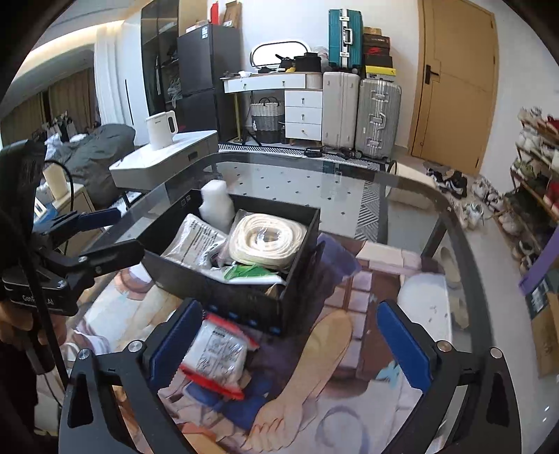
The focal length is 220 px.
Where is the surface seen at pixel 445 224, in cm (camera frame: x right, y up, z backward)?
(30.3, 3.5, -33.7)

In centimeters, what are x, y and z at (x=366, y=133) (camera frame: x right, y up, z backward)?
(63.1, 90.3, -153.5)

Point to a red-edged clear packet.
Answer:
(217,353)

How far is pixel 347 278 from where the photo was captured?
245 mm

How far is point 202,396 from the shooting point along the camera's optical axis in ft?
0.468

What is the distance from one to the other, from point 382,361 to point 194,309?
0.567 feet

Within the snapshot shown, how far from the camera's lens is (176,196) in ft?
1.384

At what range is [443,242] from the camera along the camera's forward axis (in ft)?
0.973

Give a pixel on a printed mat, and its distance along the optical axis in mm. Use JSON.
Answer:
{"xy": [349, 401], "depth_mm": 142}

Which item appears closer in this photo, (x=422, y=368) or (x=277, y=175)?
(x=422, y=368)

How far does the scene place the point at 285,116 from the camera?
1.780 m

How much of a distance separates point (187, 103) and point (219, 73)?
53.0 centimetres

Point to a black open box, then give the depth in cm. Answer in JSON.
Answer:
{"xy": [227, 297], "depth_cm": 16.5}

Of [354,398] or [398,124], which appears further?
[398,124]

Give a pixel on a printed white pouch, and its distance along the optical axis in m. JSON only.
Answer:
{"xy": [198, 240], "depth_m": 0.226}

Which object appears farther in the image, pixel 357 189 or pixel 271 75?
pixel 271 75

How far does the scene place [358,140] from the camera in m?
1.622

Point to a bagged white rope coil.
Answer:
(265, 240)

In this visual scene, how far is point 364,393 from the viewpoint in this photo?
146 millimetres

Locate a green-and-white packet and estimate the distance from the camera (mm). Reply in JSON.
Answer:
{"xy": [250, 272], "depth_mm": 158}

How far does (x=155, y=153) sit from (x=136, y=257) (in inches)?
47.83

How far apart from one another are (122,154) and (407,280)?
198.9 centimetres

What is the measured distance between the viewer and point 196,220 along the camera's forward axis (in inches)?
9.13
